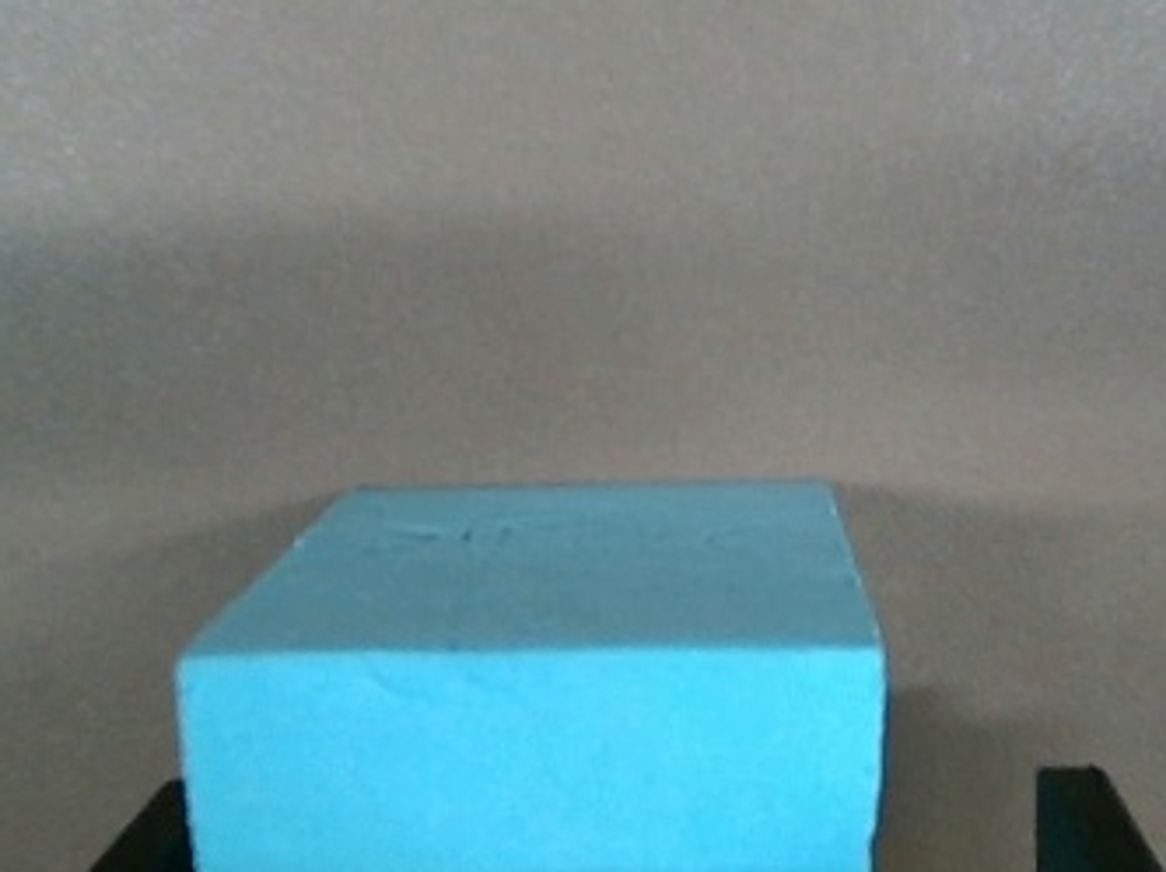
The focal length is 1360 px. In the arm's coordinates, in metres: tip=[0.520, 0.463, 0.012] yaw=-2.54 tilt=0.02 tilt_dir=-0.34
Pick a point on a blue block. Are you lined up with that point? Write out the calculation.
Blue block: at (533, 747)
Going straight down, the gripper lands at: (643, 789)
Gap right in the image ≈ -0.005 m
Gap up in the image ≈ 0.028 m
Image right, in the arm's axes = (cos(yaw), sin(yaw)) = (cos(-2.54), sin(-2.54)) = (-0.824, -0.566)
Image up, in the arm's axes = (-sin(yaw), cos(yaw)) = (0.566, -0.824)
Move = gap right × image right + gap up × image up = -0.005 × (-0.824, -0.566) + 0.028 × (0.566, -0.824) = (0.020, -0.020) m
Goal = tip + move = (0.520, 0.463) + (0.020, -0.020) = (0.540, 0.443) m
Distance to move = √(0.020² + (-0.020)²) = 0.028 m
Lined up (within 0.02 m)? 0.028 ≥ 0.02, so no
